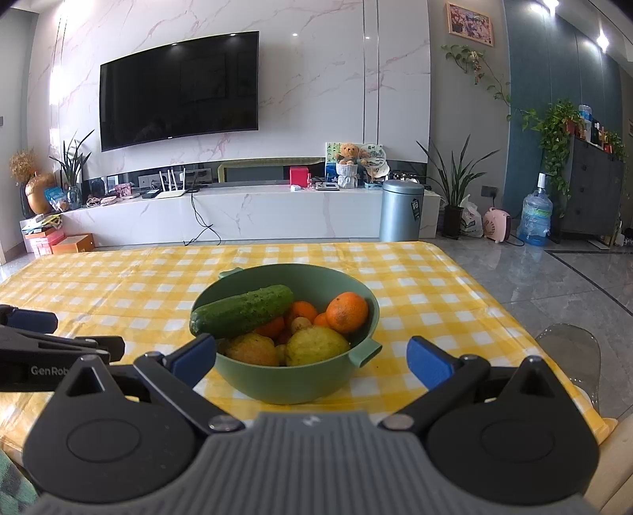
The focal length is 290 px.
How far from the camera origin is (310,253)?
0.639 metres

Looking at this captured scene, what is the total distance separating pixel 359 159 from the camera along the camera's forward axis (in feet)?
6.272

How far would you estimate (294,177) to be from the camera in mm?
1916

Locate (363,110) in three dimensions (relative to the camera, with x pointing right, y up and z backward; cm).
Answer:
(35.1, 107.7, -182.3)

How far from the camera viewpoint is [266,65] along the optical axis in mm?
1637

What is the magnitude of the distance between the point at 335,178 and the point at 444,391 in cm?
201.9

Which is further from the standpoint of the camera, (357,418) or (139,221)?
(139,221)

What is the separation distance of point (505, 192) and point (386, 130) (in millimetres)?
1203

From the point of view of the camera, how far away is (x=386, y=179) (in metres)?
1.900

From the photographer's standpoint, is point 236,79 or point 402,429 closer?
point 402,429

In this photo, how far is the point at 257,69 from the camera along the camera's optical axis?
5.159 feet

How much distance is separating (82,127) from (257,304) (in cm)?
250.6

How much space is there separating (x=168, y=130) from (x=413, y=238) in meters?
1.756

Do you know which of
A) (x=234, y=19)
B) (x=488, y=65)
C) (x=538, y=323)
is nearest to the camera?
(x=538, y=323)

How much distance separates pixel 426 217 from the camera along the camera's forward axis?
1888 millimetres

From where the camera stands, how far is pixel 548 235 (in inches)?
72.63

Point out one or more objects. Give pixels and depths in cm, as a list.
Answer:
- green bowl (292, 380): 23.2 cm
- grey bin (401, 210): 161.7 cm
- yellow-green pear (317, 345): 28.3 cm
- cucumber (241, 311): 27.5 cm

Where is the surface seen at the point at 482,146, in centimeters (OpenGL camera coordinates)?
(136.2, 96.4, -195.2)
